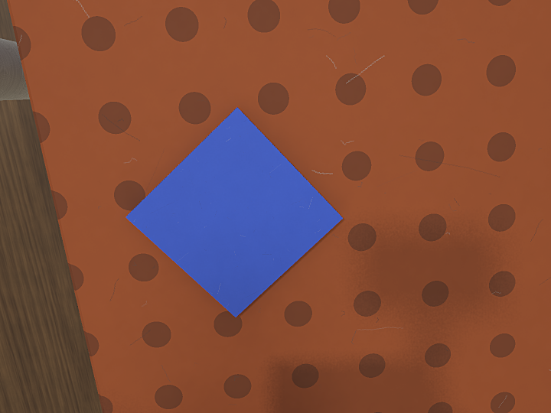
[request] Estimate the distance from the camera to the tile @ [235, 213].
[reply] 0.250 meters
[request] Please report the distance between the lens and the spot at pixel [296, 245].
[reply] 0.256 meters
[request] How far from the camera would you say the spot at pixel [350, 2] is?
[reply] 0.237 meters
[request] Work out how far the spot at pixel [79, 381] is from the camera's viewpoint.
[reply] 1.131 meters
